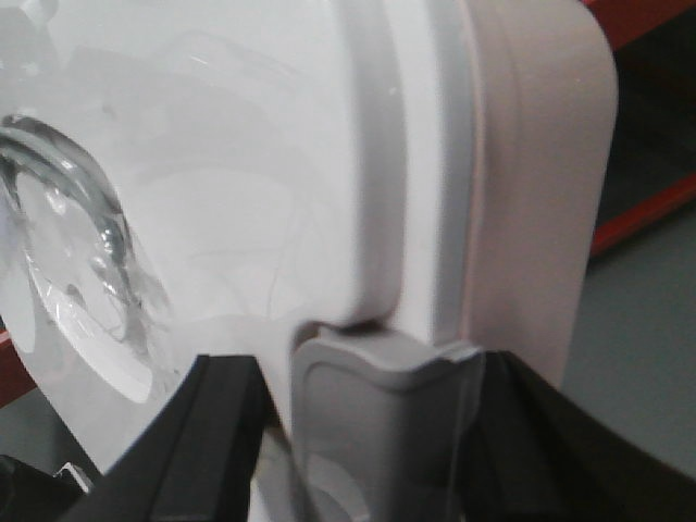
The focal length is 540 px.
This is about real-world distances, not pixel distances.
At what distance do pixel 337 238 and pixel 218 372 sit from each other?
0.114 ft

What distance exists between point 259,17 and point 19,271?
0.240 metres

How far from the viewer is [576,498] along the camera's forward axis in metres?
0.072

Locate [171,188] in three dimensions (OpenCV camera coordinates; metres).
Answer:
(-0.042, -0.013, 0.129)

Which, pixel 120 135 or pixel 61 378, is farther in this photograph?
pixel 61 378

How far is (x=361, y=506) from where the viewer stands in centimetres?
10.2

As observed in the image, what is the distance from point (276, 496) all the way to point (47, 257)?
0.520 ft

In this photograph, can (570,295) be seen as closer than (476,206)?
No

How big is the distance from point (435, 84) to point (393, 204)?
0.064 feet

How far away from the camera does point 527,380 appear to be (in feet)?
0.304

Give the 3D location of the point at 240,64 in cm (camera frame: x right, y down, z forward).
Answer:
(-1.9, -3.1, 9.5)

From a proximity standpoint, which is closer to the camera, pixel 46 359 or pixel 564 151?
pixel 564 151

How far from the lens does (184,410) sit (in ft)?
0.291

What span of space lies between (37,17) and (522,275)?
0.135 m

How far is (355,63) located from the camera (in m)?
0.079

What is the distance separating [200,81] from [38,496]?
0.475m

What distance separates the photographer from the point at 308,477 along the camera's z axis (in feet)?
0.365

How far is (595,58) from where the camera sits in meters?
0.089

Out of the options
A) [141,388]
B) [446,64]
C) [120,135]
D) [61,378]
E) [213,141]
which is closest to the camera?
[446,64]

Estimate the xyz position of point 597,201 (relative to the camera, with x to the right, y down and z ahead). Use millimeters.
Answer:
(47, -8, 103)

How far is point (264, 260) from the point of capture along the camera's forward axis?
110 mm

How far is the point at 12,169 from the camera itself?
0.207 meters

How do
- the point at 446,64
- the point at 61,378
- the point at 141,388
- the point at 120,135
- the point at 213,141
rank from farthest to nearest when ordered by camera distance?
the point at 61,378
the point at 141,388
the point at 120,135
the point at 213,141
the point at 446,64
